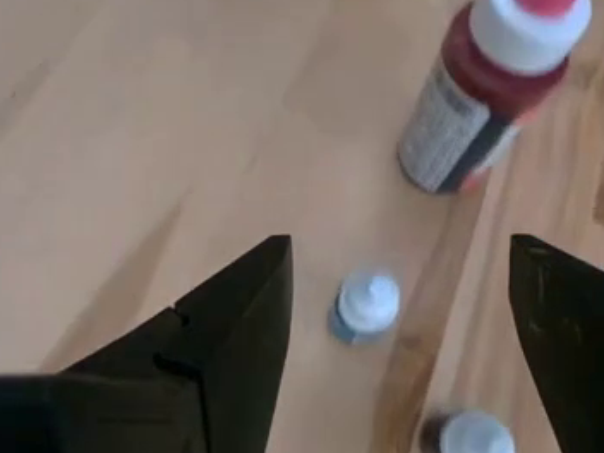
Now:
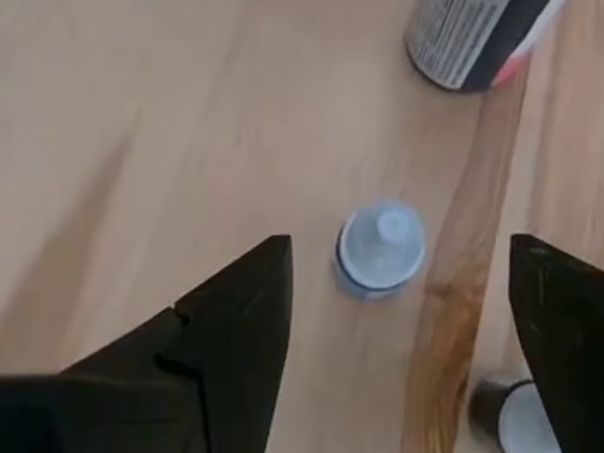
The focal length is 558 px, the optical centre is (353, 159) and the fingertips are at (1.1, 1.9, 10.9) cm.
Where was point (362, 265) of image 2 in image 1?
[353, 315]
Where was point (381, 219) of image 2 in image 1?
[370, 280]
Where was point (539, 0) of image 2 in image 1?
[491, 143]
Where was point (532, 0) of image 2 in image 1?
[486, 143]
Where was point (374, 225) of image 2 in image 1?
[365, 284]
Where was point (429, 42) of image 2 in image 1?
[415, 154]
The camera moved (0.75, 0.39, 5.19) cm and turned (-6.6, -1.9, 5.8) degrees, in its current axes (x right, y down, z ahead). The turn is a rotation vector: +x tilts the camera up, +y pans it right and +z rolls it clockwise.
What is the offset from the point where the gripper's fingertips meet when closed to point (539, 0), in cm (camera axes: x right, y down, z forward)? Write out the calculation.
Same point in image 1: (491, 143)
Lens distortion: small
Without the rotation = (491, 143) rotated by (6.6, 1.9, -5.8) degrees = (507, 63)
Parallax in y = 63 - 0 = 63 px
Pixels from centre = 63 - 159 = -96 px
Depth = (focal length * move down - pixels from centre * move ahead) / parallax = (558 * 0.39 - (-96) * 5.19) / 63 = (217.62 - (-498.24)) / 63 = 715.86 / 63 = 11.4 cm
Right of the camera = (x - centre x) * depth / focal length = (539 - 353) * 11.4 / 558 = 3.8 cm
Down from the camera = (y - centre y) * depth / focal length = (0 - 159) * 11.4 / 558 = -3.2 cm
From the fingertips = (right, down, depth) - fingertips = (3.8, -3.2, 11.4) - (1.1, 1.9, 10.9) = (2.7, -5.1, 0.5) cm
Between the fingers? no
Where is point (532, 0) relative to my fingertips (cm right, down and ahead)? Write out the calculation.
Same point in image 1: (486, 143)
Lens distortion: small
Without the rotation = (486, 143) rotated by (6.6, 1.9, -5.8) degrees = (502, 63)
Parallax in y = 63 - 0 = 63 px
Pixels from centre = 63 - 159 = -96 px
Depth = (focal length * move down - pixels from centre * move ahead) / parallax = (558 * 0.39 - (-96) * 5.19) / 63 = (217.62 - (-498.24)) / 63 = 715.86 / 63 = 11.4 cm
Right of the camera = (x - centre x) * depth / focal length = (532 - 353) * 11.4 / 558 = 3.7 cm
Down from the camera = (y - centre y) * depth / focal length = (0 - 159) * 11.4 / 558 = -3.2 cm
From the fingertips = (right, down, depth) - fingertips = (3.7, -3.2, 11.4) - (1.1, 1.9, 10.9) = (2.6, -5.1, 0.5) cm
Between the fingers? no
